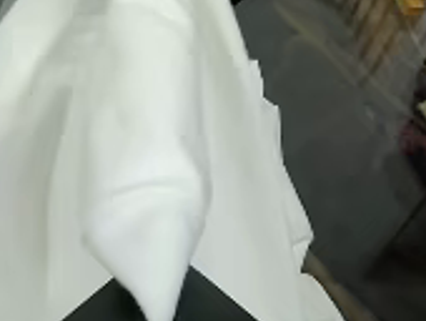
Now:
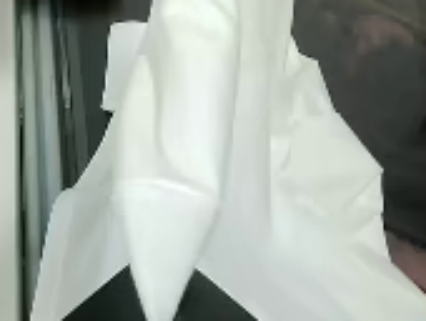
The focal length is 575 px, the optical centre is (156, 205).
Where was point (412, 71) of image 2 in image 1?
[374, 153]
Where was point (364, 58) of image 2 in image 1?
[330, 126]
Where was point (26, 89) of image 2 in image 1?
out of view
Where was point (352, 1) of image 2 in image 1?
[334, 72]
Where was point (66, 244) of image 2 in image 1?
out of view
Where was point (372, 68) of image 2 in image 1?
[335, 138]
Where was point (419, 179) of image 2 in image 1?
[351, 258]
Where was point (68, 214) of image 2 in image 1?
out of view
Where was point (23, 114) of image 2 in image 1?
out of view
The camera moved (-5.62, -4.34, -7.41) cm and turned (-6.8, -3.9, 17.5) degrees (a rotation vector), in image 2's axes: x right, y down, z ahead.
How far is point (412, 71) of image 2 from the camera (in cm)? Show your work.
Match in image 1: (374, 153)
Lens distortion: small
With the camera's turn undone = (374, 153) rotated by (6.8, 3.9, -17.5) degrees = (388, 8)
Parallax in y = 8 - 71 = -63 px
Pixels from centre = 8 - 205 = -197 px
Depth = (focal length · move down - pixels from centre · move ahead) / parallax = (575 · (-4.34) - (-197) · (-7.41)) / (-63) = (-2495.5 - 1459.77) / (-63) = -3955.27 / (-63) = 62.8 cm
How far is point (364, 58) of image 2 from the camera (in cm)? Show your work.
Match in image 1: (330, 126)
Lens distortion: small
With the camera's turn undone = (330, 126) rotated by (6.8, 3.9, -17.5) degrees = (334, -5)
Parallax in y = -5 - 58 = -63 px
Pixels from centre = -5 - 205 = -210 px
Depth = (focal length · move down - pixels from centre · move ahead) / parallax = (575 · (-4.34) - (-210) · (-7.41)) / (-63) = (-2495.5 - 1556.1) / (-63) = -4051.6 / (-63) = 64.3 cm
